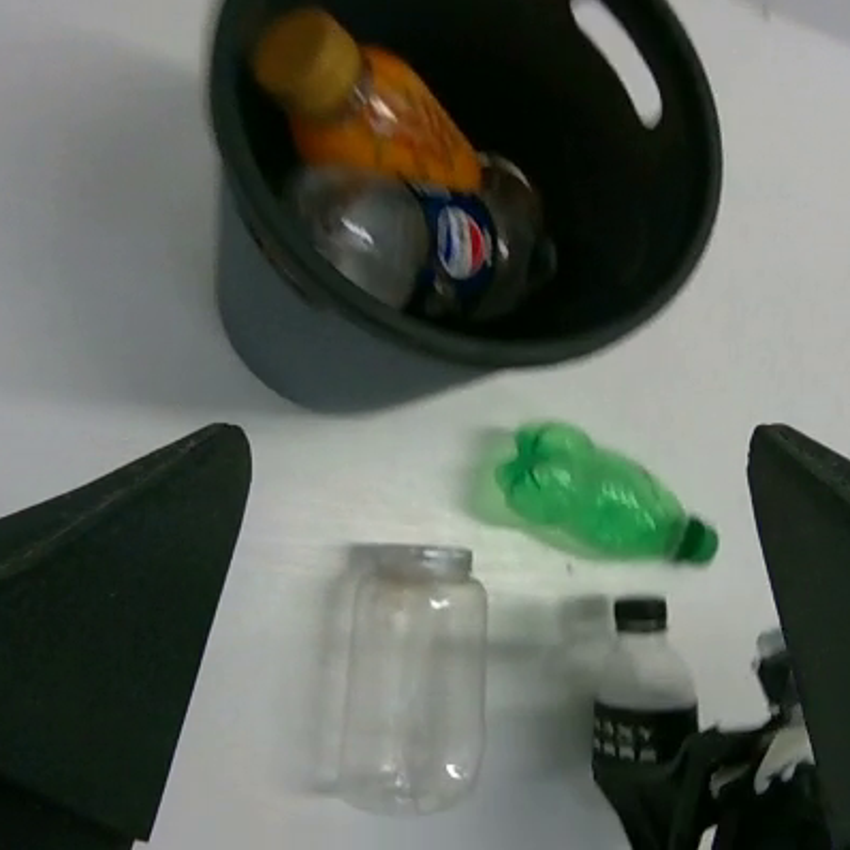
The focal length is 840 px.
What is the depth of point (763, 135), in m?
0.69
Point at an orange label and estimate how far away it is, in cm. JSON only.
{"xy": [402, 135], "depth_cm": 34.5}
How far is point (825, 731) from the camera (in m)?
0.11
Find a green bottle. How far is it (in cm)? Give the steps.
Position in the image: (569, 485)
Edges: (586, 550), (631, 461)
Size in the image = sqrt((631 - 586)**2 + (550 - 461)**2) = 100 px
Real size ~ 6.2 cm
Depth = focal length * real size / size in the image = 840 * 6.2 / 100 = 52.1 cm
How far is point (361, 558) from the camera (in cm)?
47.7
